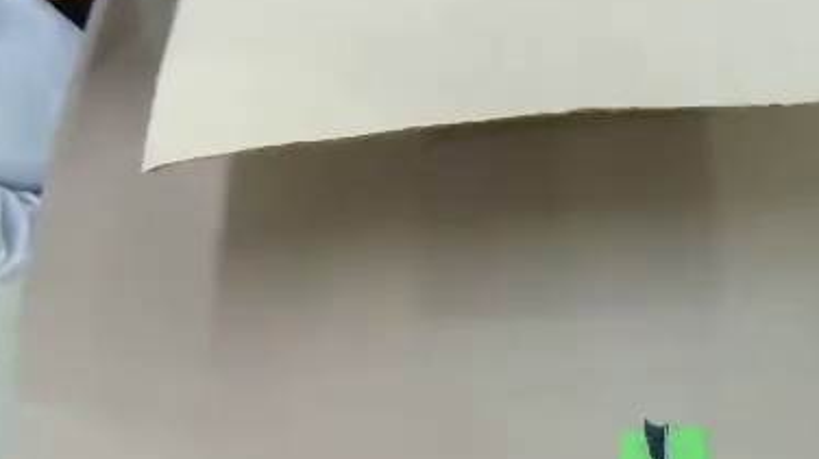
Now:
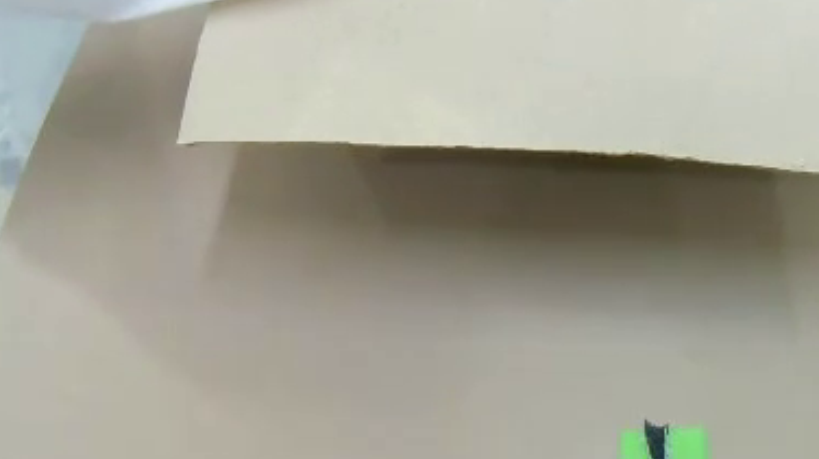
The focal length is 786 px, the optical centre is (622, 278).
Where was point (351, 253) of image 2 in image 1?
[336, 266]
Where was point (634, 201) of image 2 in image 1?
[590, 179]
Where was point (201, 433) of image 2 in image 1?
[226, 454]
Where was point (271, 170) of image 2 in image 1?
[250, 199]
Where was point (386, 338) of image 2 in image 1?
[380, 341]
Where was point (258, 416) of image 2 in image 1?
[275, 430]
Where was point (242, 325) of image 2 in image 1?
[247, 348]
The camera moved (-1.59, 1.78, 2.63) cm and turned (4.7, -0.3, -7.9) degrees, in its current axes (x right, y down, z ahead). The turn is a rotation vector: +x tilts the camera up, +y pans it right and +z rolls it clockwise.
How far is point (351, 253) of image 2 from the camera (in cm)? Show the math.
Match in image 1: (336, 266)
Lens distortion: too large to triangulate
Depth ≈ 36.5 cm
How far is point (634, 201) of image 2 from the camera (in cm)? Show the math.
Match in image 1: (590, 179)
Lens distortion: small
Without the rotation = (590, 179) rotated by (-4.7, 0.3, 7.9) degrees = (604, 241)
Parallax in y = 241 - 201 = 40 px
Pixels from centre = 241 - 278 = -37 px
Depth = (focal length × move down - pixels from centre × move ahead) / parallax = (786 × 1.78 - (-37) × 2.63) / 40 = (1399.08 - (-97.31)) / 40 = 1496.39 / 40 = 37.4 cm
